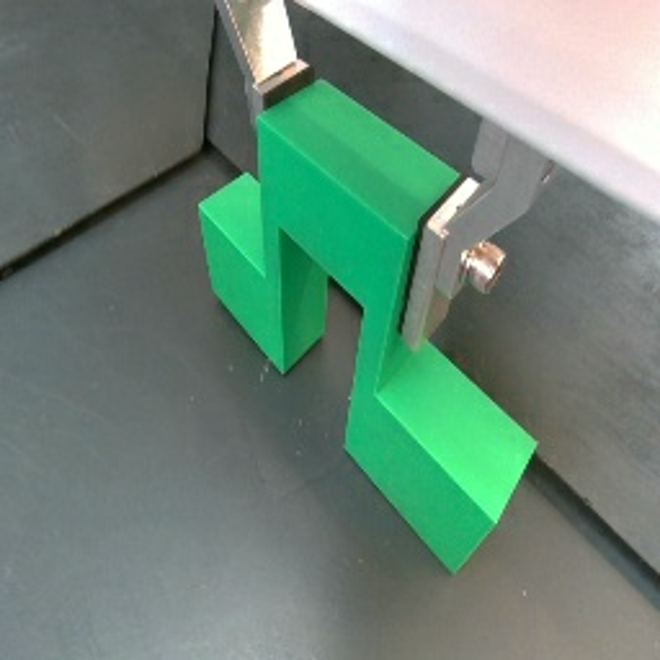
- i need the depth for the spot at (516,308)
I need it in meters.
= 0.185
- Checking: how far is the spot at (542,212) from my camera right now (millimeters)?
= 182
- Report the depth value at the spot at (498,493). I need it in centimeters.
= 13.9
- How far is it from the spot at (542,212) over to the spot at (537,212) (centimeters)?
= 0.2
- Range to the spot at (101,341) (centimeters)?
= 21.3
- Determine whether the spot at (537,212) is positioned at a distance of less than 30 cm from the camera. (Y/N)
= Y.
